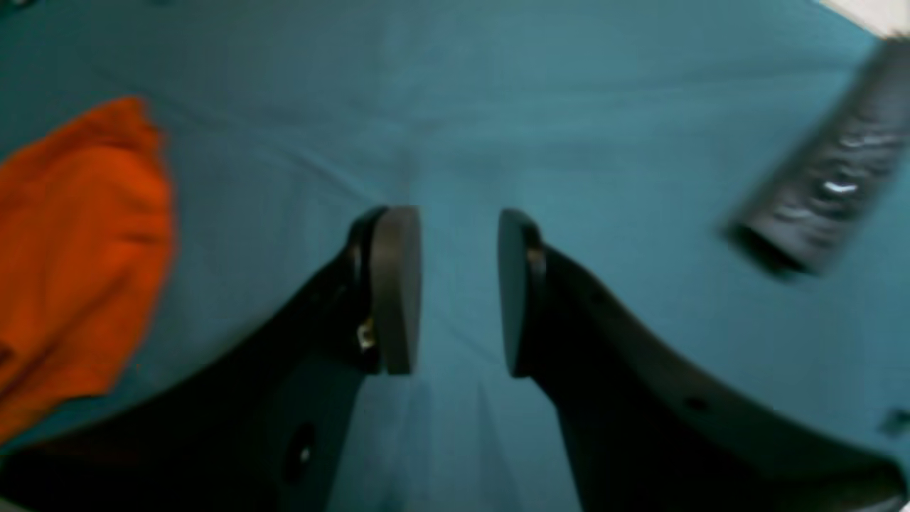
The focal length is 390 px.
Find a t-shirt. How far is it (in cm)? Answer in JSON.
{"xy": [77, 249], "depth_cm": 21.4}
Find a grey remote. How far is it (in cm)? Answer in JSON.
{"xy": [818, 200], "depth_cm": 18.8}
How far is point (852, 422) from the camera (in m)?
0.184
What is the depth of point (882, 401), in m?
0.185
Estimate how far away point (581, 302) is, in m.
0.075
